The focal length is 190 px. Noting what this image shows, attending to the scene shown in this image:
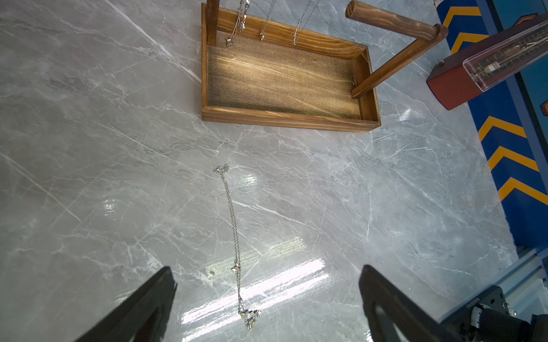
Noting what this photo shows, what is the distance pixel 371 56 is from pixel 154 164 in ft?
1.534

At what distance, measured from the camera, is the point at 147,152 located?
0.800ft

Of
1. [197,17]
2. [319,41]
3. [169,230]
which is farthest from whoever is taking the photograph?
[319,41]

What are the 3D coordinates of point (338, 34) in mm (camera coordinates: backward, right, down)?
(-398, 148, -259)

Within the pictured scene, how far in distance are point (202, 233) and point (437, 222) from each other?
0.458 meters

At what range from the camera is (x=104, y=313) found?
8.06 inches

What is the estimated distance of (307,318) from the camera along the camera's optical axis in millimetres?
274

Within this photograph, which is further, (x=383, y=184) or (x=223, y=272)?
(x=383, y=184)

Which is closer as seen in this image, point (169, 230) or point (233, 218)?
point (169, 230)

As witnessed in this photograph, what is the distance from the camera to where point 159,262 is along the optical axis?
8.99 inches

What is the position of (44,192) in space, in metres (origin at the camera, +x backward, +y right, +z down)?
(-0.205, -0.240, 0.025)

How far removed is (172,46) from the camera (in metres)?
0.278

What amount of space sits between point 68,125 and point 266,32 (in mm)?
299

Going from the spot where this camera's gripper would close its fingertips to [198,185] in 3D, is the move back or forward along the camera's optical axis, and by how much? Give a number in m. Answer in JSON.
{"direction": "forward", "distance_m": 0.162}

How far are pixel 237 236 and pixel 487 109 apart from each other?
755 millimetres

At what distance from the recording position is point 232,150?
0.281 m

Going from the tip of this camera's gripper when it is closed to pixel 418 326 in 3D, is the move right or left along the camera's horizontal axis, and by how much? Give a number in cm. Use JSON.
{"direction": "right", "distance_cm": 4.9}

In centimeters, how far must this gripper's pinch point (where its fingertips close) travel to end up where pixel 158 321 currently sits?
5.0

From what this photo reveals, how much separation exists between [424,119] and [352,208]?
292mm

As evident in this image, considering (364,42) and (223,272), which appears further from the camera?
(364,42)

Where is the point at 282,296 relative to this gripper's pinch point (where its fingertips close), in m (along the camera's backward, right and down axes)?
(-0.173, 0.020, 0.118)

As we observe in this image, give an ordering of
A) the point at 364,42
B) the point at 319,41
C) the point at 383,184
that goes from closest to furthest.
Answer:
the point at 319,41, the point at 383,184, the point at 364,42

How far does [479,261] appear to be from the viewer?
0.417 m

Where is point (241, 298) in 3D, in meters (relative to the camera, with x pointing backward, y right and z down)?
(-0.251, -0.035, 0.160)

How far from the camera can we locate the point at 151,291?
2.95 inches

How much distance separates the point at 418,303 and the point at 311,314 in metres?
0.219

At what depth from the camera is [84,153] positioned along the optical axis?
0.223m
